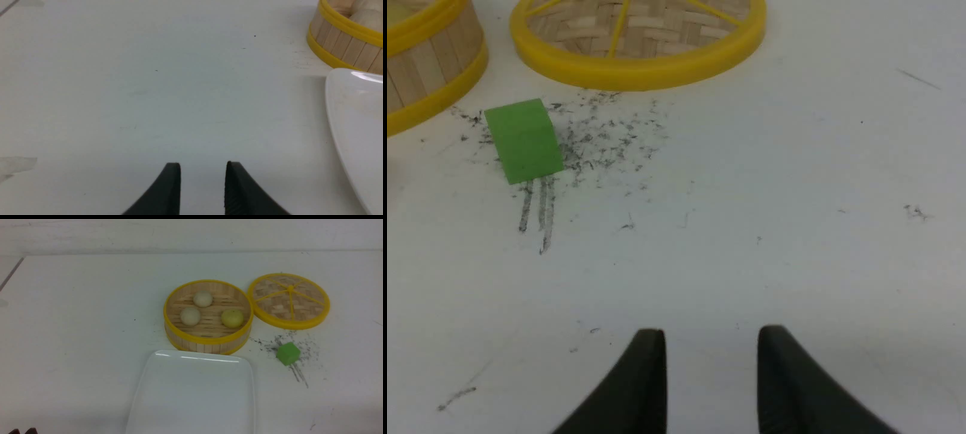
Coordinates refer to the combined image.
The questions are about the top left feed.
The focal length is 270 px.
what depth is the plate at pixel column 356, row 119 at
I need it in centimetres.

30.5 cm

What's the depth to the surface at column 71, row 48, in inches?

15.1 in

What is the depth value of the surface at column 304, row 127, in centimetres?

29.6 cm

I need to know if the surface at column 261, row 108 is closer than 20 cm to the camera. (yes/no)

no

